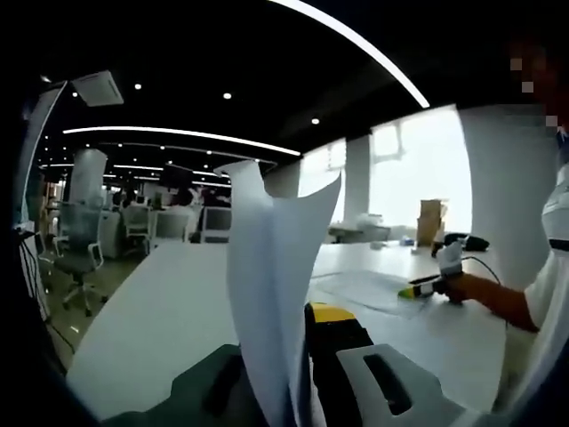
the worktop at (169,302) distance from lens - 10.9 inches
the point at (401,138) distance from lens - 102.0 inches
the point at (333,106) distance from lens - 112.9 inches
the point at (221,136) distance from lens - 140.6 inches
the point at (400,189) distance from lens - 103.6 inches
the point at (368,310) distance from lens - 13.7 inches
